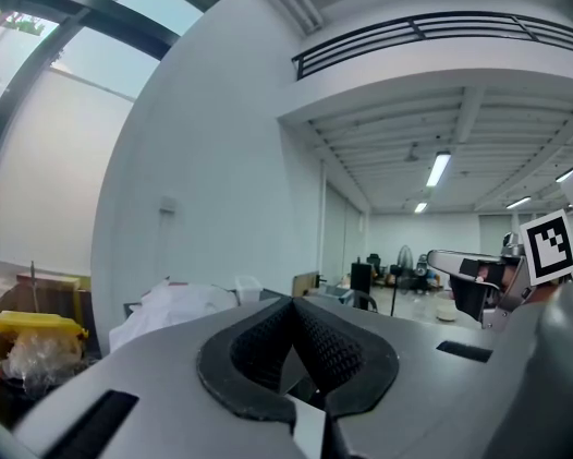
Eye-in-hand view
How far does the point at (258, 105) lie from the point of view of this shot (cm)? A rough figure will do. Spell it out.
One hundred thirty-one centimetres
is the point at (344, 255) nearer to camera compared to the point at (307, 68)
No
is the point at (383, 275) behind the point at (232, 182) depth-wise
Yes
